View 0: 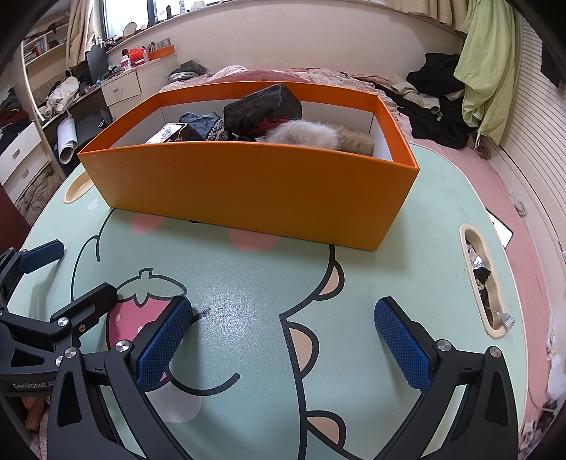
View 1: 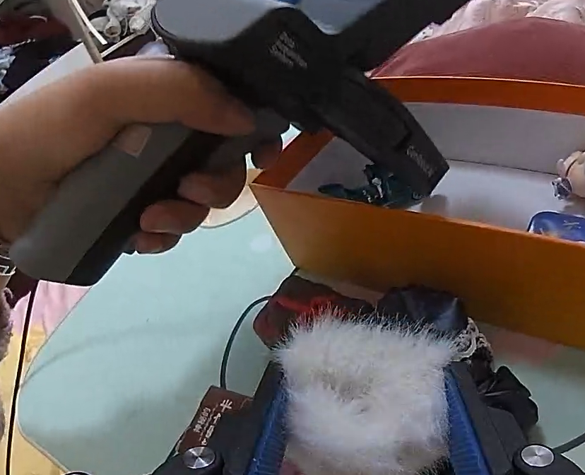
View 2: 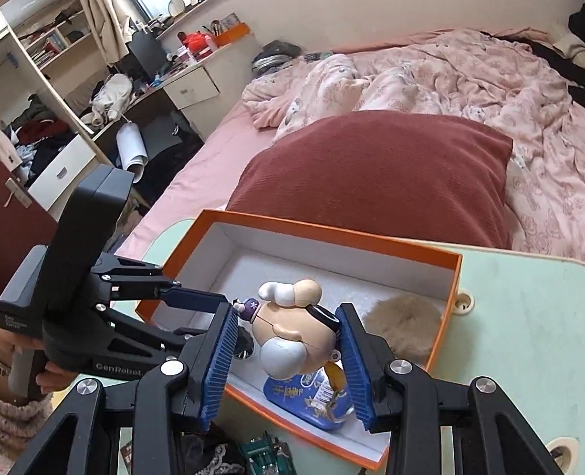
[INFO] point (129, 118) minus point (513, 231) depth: 1.29 m
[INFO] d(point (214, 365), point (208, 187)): 0.88 m
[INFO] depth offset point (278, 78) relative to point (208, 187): 0.14 m
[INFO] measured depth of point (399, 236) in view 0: 0.15 m
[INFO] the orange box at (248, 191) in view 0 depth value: 0.12 m
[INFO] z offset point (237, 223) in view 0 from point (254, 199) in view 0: 0.02 m
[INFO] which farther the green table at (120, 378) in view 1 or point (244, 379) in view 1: the green table at (120, 378) in view 1
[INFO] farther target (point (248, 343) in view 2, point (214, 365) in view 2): point (248, 343) in view 2
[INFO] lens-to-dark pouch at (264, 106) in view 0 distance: 0.14 m
